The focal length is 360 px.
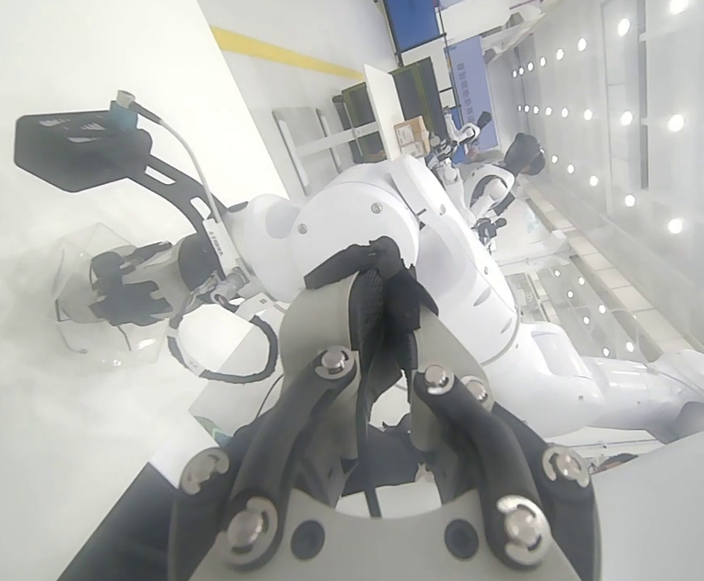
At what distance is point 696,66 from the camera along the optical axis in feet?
11.878

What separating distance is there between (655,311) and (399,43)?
5.673 metres

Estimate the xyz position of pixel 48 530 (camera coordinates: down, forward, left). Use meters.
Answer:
(0.172, 0.291, 0.213)

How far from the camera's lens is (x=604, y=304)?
5283 mm

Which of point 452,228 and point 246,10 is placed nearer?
point 452,228

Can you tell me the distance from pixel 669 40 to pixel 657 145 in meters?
1.220

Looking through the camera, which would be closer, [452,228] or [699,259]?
[452,228]

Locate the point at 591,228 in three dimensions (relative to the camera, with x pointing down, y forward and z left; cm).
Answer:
(-109.5, 582.4, -426.4)

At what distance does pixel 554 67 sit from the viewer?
5616 millimetres

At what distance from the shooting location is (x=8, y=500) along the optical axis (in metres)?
0.277

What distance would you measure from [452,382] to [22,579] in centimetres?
35.0

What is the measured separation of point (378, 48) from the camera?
493.2cm

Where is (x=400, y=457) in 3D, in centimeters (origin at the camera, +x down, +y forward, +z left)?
(51.5, 110.4, -16.2)

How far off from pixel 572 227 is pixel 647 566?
6877 millimetres

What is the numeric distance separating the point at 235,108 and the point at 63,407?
490 mm

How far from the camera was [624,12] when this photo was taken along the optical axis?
4.323 m

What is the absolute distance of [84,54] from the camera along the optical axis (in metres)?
0.393

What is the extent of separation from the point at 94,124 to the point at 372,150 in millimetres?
2903

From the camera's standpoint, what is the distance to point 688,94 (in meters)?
3.779

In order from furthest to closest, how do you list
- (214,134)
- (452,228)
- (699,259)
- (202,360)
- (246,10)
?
(699,259), (246,10), (214,134), (202,360), (452,228)

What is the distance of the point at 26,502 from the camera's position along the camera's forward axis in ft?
0.933

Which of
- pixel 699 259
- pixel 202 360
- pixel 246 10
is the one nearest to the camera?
pixel 202 360

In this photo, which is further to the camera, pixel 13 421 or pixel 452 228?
pixel 13 421
